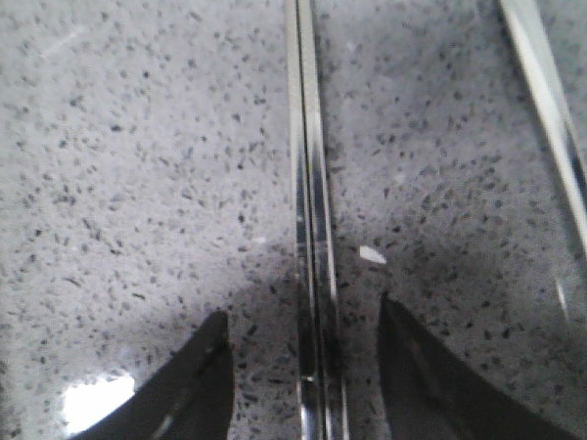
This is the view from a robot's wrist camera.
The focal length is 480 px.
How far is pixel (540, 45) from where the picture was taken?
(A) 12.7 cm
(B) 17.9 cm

(A)

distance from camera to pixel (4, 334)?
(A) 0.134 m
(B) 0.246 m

(A)

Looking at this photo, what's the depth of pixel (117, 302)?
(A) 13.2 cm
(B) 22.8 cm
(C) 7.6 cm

(A)

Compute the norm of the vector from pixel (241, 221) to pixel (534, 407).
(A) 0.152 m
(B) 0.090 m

(B)

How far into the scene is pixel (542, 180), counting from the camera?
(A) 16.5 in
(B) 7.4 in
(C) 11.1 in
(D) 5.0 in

(D)

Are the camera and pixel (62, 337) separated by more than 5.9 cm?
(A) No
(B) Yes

(B)

